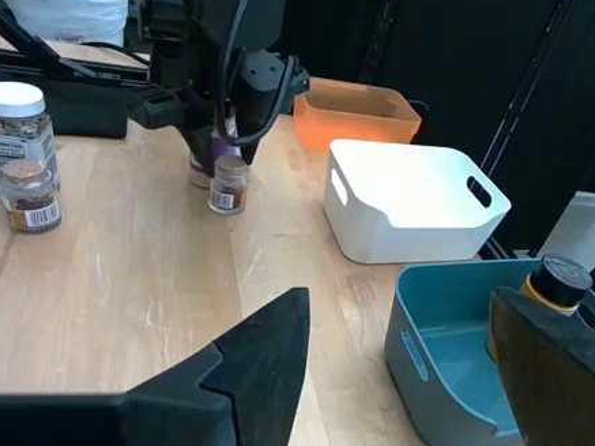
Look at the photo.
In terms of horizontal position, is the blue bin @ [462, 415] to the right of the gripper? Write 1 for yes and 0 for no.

1

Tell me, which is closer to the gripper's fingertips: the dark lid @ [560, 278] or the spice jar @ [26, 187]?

The dark lid.

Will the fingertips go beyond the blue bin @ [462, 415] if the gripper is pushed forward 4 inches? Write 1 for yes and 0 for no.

0

